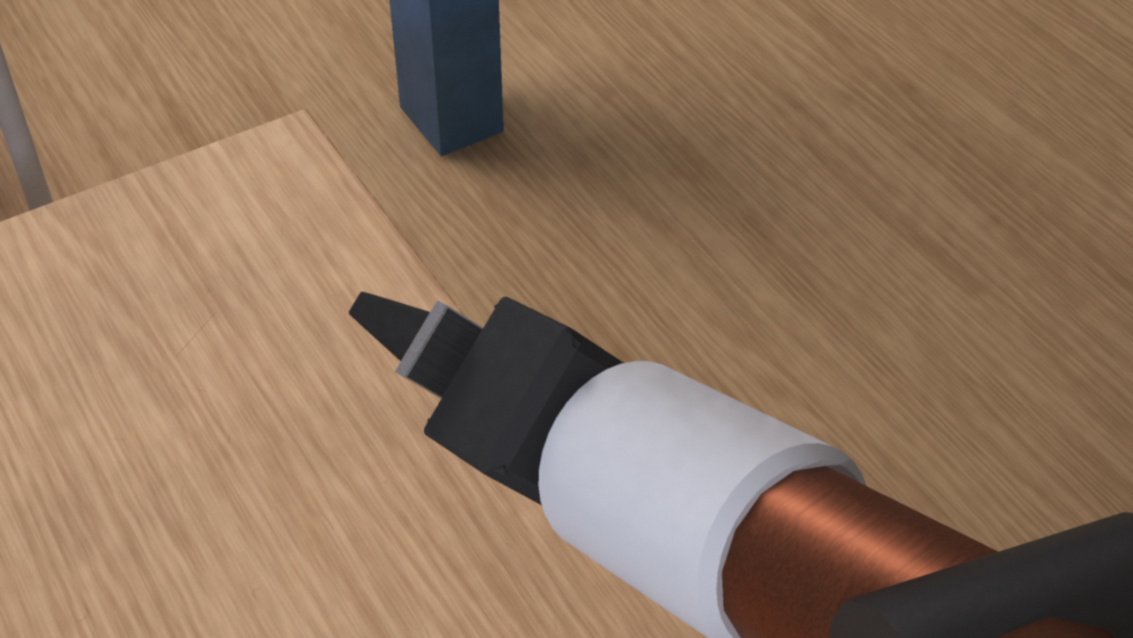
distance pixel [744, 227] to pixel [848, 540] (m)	1.616
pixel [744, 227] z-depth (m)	1.921
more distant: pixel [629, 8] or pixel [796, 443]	pixel [629, 8]
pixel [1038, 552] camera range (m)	0.296
